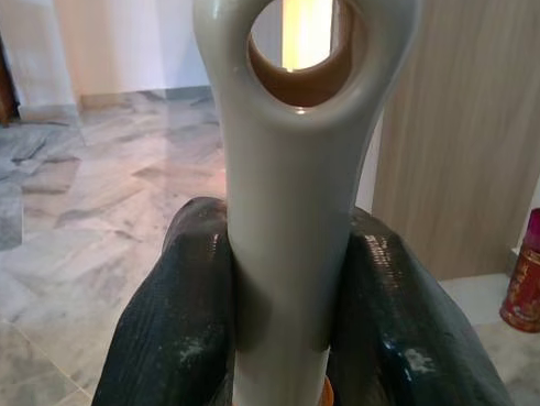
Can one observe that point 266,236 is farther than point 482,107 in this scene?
No

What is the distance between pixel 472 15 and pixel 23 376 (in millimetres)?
1268

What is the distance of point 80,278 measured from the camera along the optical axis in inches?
51.22

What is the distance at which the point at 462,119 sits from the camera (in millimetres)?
1056

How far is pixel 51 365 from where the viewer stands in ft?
3.403

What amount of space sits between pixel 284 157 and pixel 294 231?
0.012 meters

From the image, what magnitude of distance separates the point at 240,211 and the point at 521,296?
48.14 inches

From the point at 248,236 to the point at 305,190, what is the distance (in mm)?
12

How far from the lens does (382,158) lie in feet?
3.508

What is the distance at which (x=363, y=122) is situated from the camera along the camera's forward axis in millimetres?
64

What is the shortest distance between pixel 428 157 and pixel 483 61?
24.1 cm

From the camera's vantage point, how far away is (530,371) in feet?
3.412

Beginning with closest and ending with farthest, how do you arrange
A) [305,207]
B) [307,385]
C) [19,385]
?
[305,207] → [307,385] → [19,385]

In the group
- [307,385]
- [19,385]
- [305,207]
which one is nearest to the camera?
[305,207]

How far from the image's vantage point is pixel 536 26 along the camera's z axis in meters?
0.977

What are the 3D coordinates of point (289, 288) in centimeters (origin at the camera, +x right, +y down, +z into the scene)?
(0.3, 1.4, 7.3)

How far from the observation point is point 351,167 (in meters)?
0.068

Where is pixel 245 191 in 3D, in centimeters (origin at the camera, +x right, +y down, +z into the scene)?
(-0.4, -0.2, 6.6)

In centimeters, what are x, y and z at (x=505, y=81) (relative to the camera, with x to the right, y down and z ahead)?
(53.0, -27.3, 102.7)

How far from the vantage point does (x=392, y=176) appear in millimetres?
1098

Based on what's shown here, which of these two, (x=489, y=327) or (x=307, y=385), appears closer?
(x=307, y=385)
